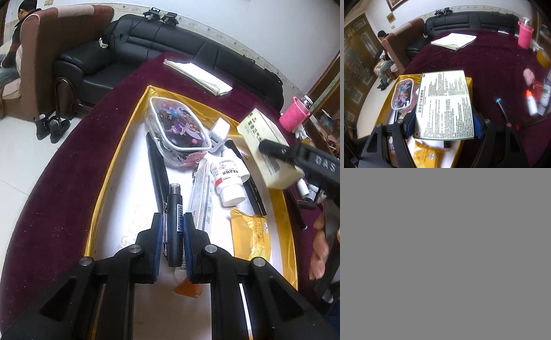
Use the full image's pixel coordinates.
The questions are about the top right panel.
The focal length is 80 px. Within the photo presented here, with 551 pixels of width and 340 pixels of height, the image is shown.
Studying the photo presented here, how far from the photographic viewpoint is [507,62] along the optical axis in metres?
0.202

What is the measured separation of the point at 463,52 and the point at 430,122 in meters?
0.280

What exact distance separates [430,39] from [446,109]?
1.384m

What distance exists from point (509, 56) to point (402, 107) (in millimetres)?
385

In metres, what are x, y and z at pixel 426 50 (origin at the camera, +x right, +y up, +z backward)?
(-0.081, 0.164, -0.353)

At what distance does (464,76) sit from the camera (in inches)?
4.42

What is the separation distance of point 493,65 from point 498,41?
0.658 feet

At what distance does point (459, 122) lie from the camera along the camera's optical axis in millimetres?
78

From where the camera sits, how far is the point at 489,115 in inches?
5.48

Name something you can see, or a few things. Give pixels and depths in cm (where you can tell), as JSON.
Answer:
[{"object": "blue-capped pen", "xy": [501, 107], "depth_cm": 13.4}, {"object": "orange-capped bottle", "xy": [531, 103]}, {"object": "maroon cloth", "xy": [492, 61], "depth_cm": 22.0}, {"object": "pink puff", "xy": [528, 76]}, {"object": "cream medicine box", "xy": [446, 103], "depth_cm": 9.1}, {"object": "pink mesh cup", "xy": [524, 36]}]

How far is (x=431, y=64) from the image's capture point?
28.3 centimetres

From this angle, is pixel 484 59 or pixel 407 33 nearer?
pixel 484 59

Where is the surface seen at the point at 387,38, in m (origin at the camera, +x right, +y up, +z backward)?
(-0.750, 0.615, -0.730)

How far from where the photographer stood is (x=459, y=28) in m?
1.004

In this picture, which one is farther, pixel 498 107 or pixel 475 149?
pixel 498 107

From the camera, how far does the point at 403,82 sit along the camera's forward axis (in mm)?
210

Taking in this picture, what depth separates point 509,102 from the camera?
13.8 centimetres
